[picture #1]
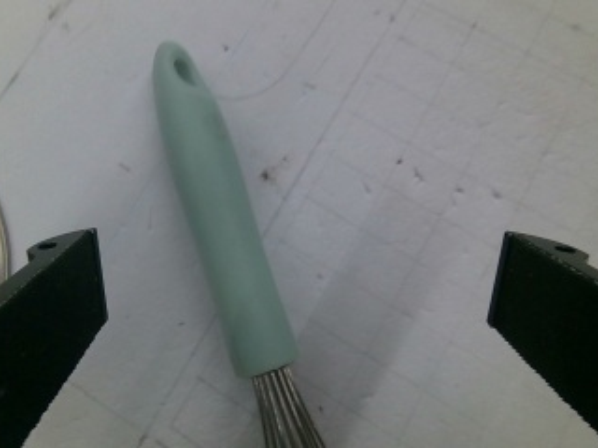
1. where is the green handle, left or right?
left
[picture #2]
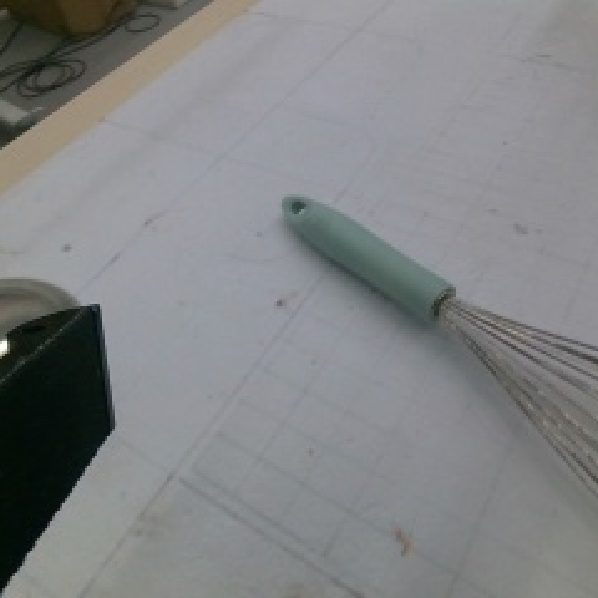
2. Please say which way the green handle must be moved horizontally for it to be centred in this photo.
left
